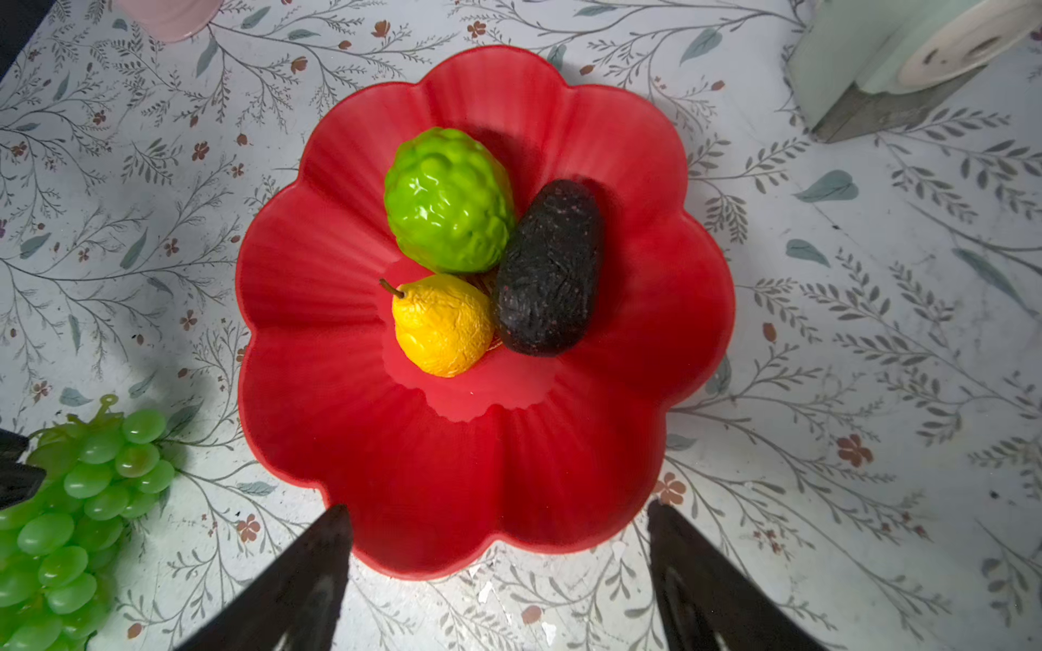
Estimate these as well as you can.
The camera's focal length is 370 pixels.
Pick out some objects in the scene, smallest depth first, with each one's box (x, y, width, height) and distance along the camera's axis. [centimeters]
1. black avocado: [495, 180, 110, 176]; 16.7 cm
2. green custard apple: [384, 127, 132, 147]; 17.3 cm
3. yellow pear: [380, 274, 115, 104]; 17.8 cm
4. red flower-shaped bowl: [237, 47, 497, 532]; 18.6 cm

